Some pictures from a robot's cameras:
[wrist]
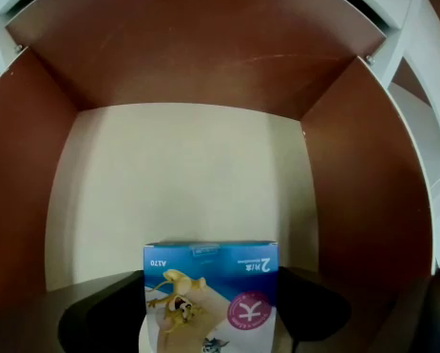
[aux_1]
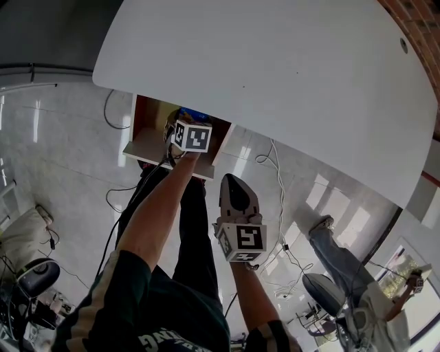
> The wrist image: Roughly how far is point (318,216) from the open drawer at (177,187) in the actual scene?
128 millimeters
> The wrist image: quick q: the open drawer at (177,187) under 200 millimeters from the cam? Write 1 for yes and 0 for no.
1
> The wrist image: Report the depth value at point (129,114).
126 millimeters
